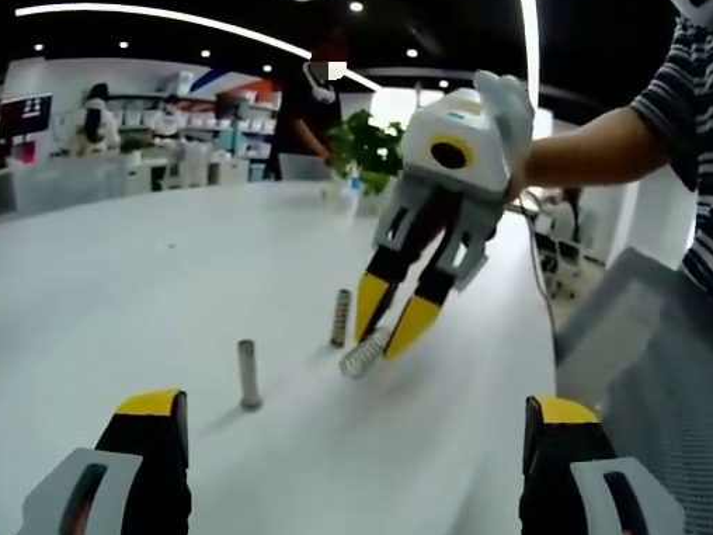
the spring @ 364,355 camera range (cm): 18.1
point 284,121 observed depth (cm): 141.6
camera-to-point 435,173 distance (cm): 19.8
